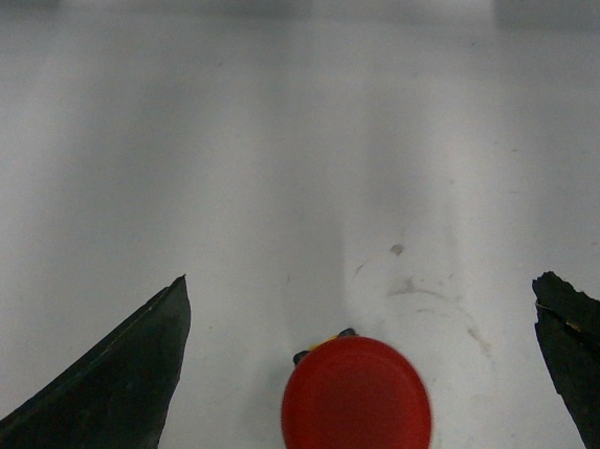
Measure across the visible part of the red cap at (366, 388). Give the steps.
Real size ~ 3.5 cm
Edges: (285, 388), (425, 388)
Apparent size = 425 - 285 = 140 px
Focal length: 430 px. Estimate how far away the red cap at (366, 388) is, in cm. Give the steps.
Depth = focal length * real size / apparent size = 430 * 3.5 / 140 = 10.8 cm
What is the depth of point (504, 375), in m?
0.171
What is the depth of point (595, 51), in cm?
23.2
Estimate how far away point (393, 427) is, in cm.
10.4
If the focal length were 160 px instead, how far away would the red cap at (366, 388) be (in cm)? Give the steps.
Depth = focal length * real size / apparent size = 160 * 3.5 / 140 = 4.0 cm
